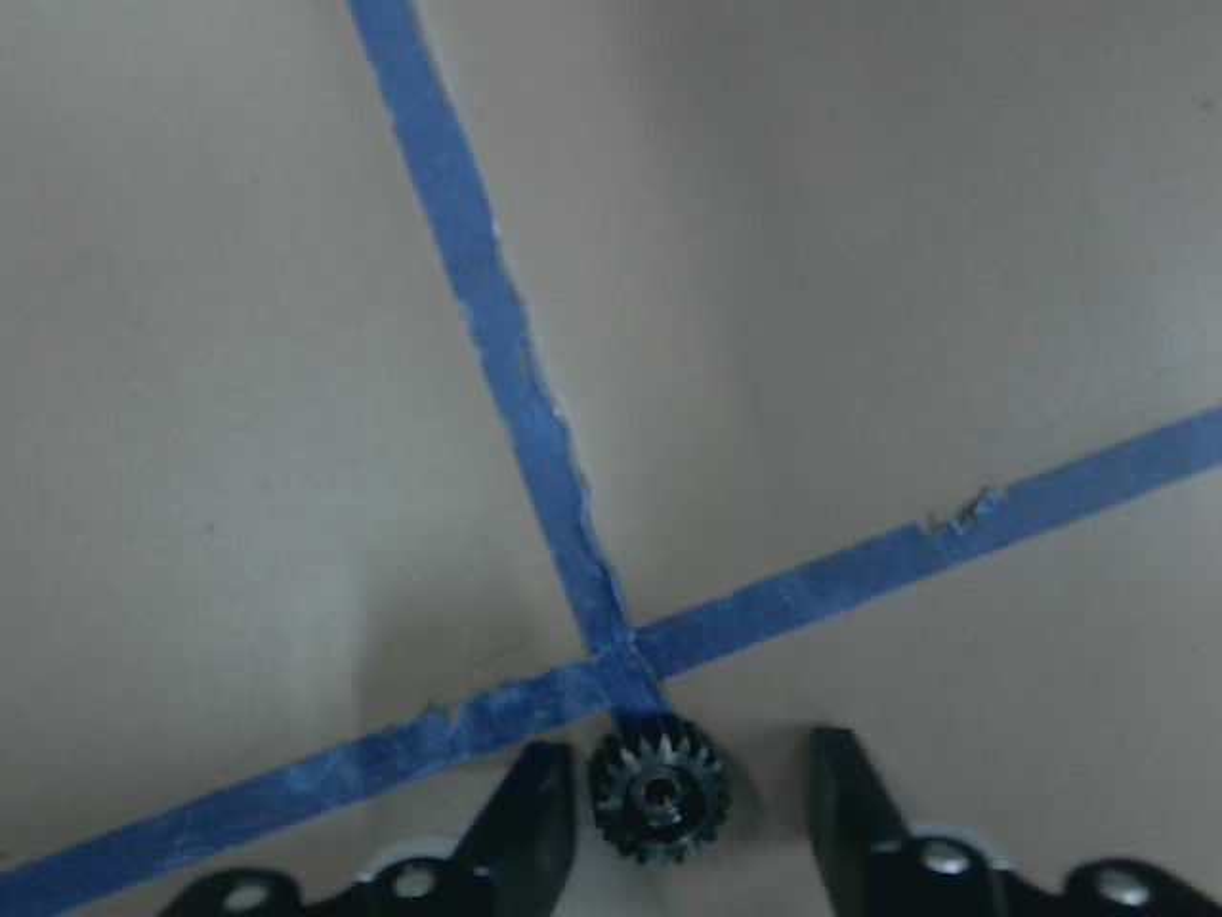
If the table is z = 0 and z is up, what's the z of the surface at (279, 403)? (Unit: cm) 0.0 cm.
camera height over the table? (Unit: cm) 14.2 cm.
